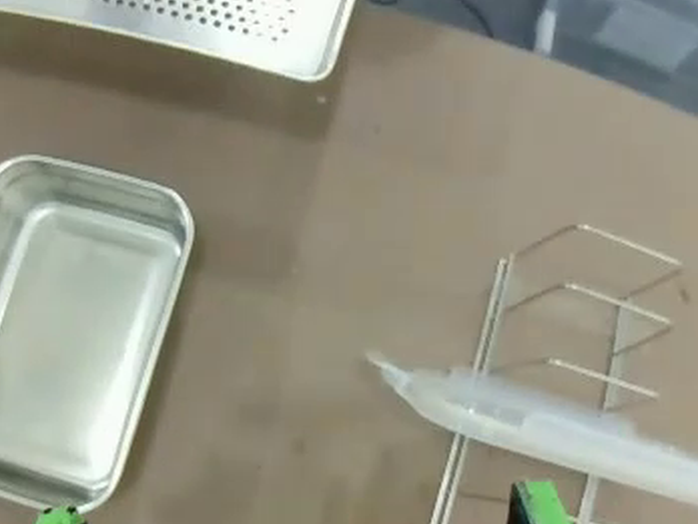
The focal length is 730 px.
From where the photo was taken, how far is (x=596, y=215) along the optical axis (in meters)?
0.479

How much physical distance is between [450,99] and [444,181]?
6.1cm

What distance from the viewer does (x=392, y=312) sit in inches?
17.54

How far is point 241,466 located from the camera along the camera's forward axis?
1.351 feet

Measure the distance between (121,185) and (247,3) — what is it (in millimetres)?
125

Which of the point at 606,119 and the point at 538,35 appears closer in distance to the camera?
the point at 606,119

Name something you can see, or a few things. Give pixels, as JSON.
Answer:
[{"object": "clear lids", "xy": [580, 444]}]

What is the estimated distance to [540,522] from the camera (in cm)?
11.8

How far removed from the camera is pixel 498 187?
475 millimetres

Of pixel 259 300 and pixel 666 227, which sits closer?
pixel 259 300

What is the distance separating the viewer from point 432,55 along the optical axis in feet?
1.628

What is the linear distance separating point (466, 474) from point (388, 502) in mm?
50

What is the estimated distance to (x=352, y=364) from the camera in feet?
1.425

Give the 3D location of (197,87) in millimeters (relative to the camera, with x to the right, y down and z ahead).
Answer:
(-99, -117, 471)

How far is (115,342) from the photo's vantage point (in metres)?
0.422

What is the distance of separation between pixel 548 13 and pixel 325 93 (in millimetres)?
1099

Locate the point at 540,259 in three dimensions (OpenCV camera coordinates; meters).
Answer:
(0.124, -0.003, 0.466)

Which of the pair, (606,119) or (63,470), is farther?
(606,119)
